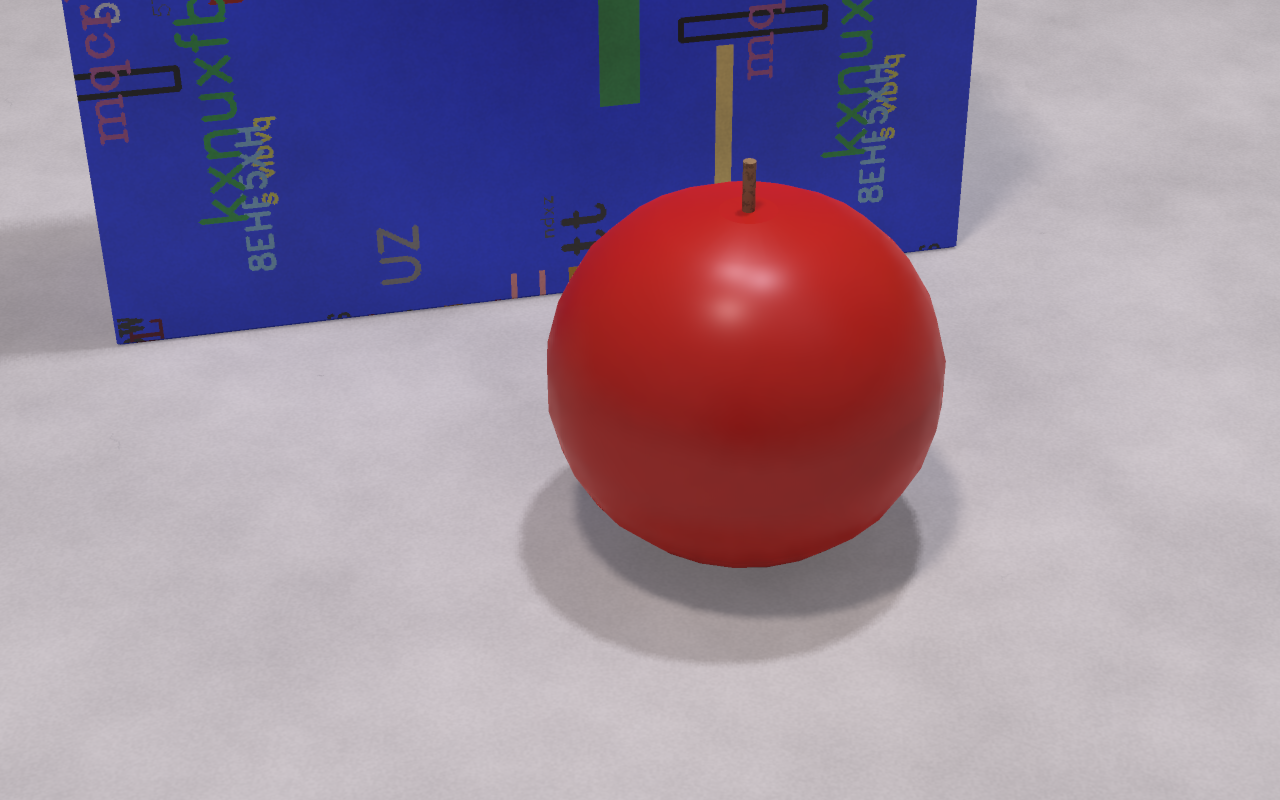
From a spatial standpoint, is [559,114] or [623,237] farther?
[559,114]

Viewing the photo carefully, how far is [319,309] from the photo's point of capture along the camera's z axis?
1.665 ft

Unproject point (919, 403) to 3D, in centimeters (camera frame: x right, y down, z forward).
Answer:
(5.2, 0.1, 39.9)

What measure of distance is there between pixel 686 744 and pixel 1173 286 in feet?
0.673

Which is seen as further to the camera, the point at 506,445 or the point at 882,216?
the point at 882,216

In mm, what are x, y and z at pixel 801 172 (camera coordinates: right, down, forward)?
(39, -55, 517)

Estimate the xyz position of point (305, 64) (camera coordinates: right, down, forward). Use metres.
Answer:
(-0.074, -0.074, 0.474)

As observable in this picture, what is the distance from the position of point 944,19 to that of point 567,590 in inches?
6.86

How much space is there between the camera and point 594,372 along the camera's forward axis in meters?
0.395

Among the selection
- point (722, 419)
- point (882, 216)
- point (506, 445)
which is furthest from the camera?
point (882, 216)

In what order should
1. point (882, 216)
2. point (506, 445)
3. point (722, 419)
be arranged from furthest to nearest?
point (882, 216) > point (506, 445) > point (722, 419)

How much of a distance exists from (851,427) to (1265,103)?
0.910 feet

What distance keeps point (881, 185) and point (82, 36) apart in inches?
7.57

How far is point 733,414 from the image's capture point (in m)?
0.383

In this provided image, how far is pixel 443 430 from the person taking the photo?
470mm

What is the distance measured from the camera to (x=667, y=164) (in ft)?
1.666

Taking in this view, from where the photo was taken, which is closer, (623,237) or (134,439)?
(623,237)

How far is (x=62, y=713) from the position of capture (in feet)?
1.285

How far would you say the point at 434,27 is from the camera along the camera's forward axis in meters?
0.476

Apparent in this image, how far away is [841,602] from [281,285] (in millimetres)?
164

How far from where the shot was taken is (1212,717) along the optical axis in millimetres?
389

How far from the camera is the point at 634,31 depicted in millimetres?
488

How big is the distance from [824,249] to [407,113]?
13.1 centimetres
